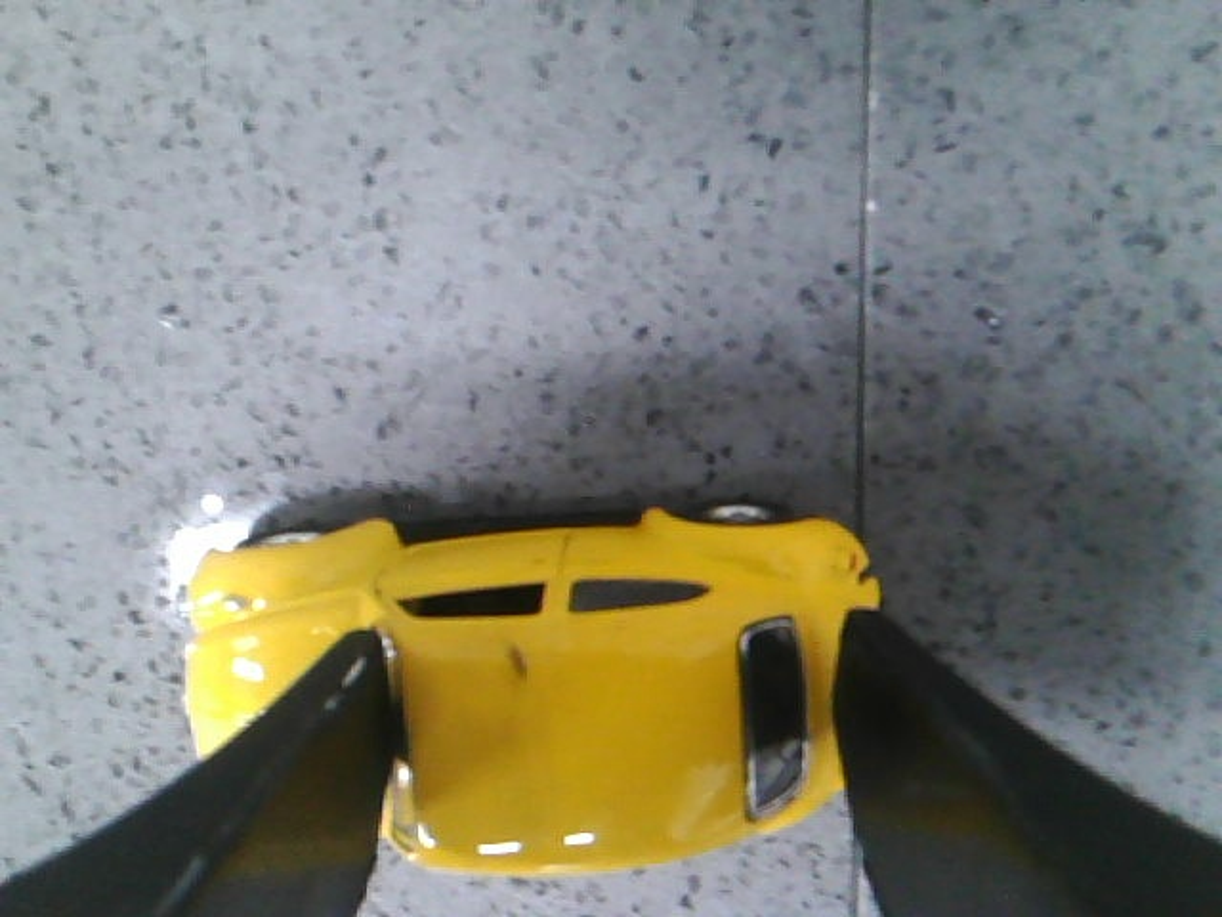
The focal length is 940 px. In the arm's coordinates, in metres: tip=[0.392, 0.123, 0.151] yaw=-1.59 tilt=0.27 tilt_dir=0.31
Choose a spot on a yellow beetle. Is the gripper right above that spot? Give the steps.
Yellow beetle: at (613, 688)
Where the gripper would land: (629, 694)
Error right in the image ≈ -0.002 m
Error up in the image ≈ 0.002 m
Image right, in the arm's axes = (cos(yaw), sin(yaw)) = (cos(-1.59), sin(-1.59)) = (-0.019, -1.000)
Image up, in the arm's axes = (-sin(yaw), cos(yaw)) = (1.000, -0.019)
Move = error right * image right + error up * image up = -0.002 * (-0.019, -1.000) + 0.002 * (1.000, -0.019) = (0.002, 0.002) m
Goal = tip + move = (0.392, 0.123) + (0.002, 0.002) = (0.394, 0.125) m
Distance to move = sqrt(0.002^2 + 0.002^2) = 0.003 m
Lined up (within 0.02 m)? 0.003 < 0.02, so yes
